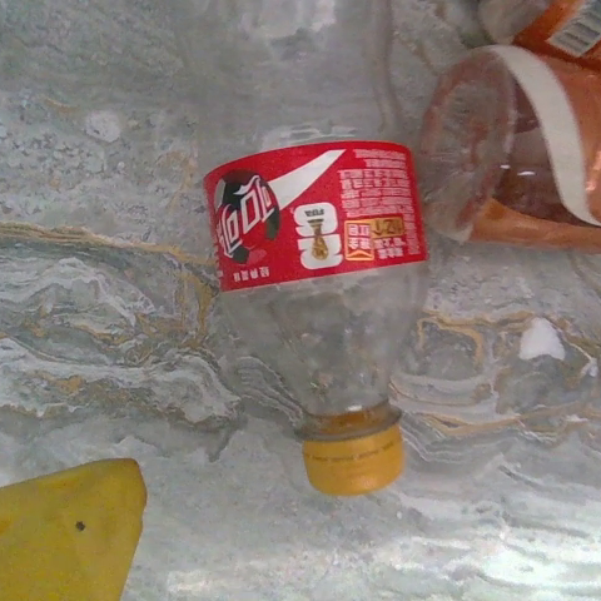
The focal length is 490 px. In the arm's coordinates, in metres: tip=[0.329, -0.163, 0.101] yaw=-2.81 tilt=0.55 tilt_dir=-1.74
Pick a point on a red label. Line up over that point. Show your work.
Red label: at (316, 213)
Where the gripper would land: (326, 432)
Error right in the image: about -0.007 m
Error up in the image: about 0.057 m
Image right, in the arm's axes = (cos(yaw), sin(yaw)) = (cos(-2.81), sin(-2.81)) = (-0.946, -0.326)
Image up, in the arm's axes = (-sin(yaw), cos(yaw)) = (0.326, -0.946)
Move = error right * image right + error up * image up = -0.007 * (-0.946, -0.326) + 0.057 * (0.326, -0.946) = (0.025, -0.052) m
Target = tip + move = (0.329, -0.163) + (0.025, -0.052) = (0.354, -0.215) m
Length of the move = sqrt(0.025^2 + (-0.052)^2) = 0.058 m
Lined up before the move (within 0.02 m)? 0.058 >= 0.02, so no
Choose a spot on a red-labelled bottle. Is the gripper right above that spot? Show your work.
Red-labelled bottle: at (316, 239)
Where the gripper would land: (326, 432)
Error right in the image: about -0.007 m
Error up in the image: about 0.051 m
Image right, in the arm's axes = (cos(yaw), sin(yaw)) = (cos(-2.81), sin(-2.81)) = (-0.946, -0.326)
Image up, in the arm's axes = (-sin(yaw), cos(yaw)) = (0.326, -0.946)
Move = error right * image right + error up * image up = -0.007 * (-0.946, -0.326) + 0.051 * (0.326, -0.946) = (0.023, -0.046) m
Target = tip + move = (0.329, -0.163) + (0.023, -0.046) = (0.352, -0.209) m
Length of the move = sqrt(0.023^2 + (-0.046)^2) = 0.051 m
Lined up (within 0.02 m)? 0.051 >= 0.02, so no
